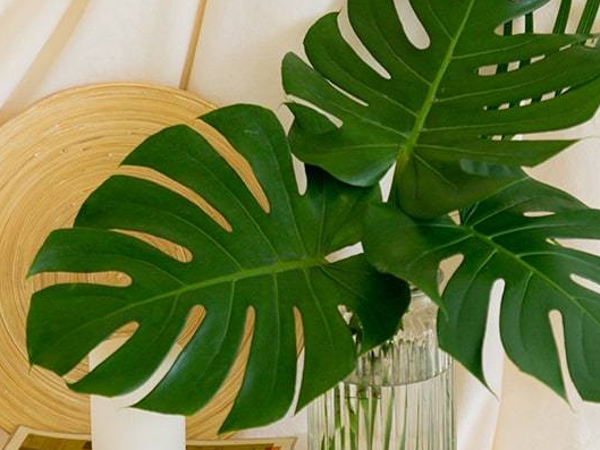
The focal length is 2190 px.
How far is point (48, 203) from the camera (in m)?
1.757
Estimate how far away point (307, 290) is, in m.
1.548
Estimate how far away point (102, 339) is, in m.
1.500
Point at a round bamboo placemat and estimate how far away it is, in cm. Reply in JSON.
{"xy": [16, 229], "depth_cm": 175.2}
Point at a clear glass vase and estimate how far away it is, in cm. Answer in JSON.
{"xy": [389, 433], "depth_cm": 163.4}
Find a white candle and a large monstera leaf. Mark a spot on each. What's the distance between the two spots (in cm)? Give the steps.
White candle: at (135, 435), depth ≈ 161.6 cm
Large monstera leaf: at (216, 273), depth ≈ 154.3 cm
Offset across the image ≈ 14.0 cm
Depth offset = 161.6 - 154.3 = 7.3 cm
Total distance = sqrt(offset across the image^2 + depth offset^2) = sqrt(14.0^2 + 7.3^2) = 15.8 cm
